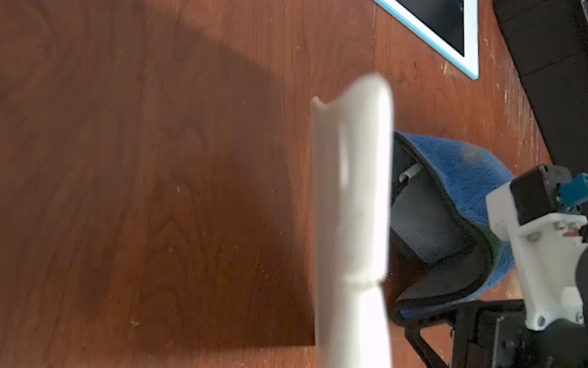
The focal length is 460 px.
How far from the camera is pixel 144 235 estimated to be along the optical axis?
258 mm

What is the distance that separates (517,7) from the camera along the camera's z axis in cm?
54.6

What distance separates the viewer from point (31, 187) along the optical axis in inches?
9.13

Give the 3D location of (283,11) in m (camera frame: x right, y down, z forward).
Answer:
(-0.005, -0.109, 0.348)

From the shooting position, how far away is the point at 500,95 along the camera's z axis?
54.2cm

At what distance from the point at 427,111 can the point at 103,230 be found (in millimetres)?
308

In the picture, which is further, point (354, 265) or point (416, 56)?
point (416, 56)

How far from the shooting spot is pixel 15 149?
23.2 centimetres

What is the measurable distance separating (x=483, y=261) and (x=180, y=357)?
0.668ft

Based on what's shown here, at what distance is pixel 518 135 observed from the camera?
0.558m

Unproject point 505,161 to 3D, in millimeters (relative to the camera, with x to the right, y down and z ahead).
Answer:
(252, -24, 530)

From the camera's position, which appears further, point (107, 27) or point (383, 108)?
point (107, 27)

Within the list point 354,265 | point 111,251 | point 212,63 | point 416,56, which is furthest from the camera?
point 416,56

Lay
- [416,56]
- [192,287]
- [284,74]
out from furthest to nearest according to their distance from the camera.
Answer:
[416,56], [284,74], [192,287]

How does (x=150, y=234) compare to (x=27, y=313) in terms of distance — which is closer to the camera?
(x=27, y=313)

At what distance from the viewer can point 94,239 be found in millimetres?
242

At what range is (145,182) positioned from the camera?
0.866 feet

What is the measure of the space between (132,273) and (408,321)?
20.6 cm

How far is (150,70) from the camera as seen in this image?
280 mm

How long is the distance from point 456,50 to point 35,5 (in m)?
0.378

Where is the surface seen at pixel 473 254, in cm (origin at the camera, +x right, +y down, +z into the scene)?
(13.1, 4.9, 31.8)

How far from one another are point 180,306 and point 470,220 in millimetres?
205

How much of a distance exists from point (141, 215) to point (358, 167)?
0.215 meters
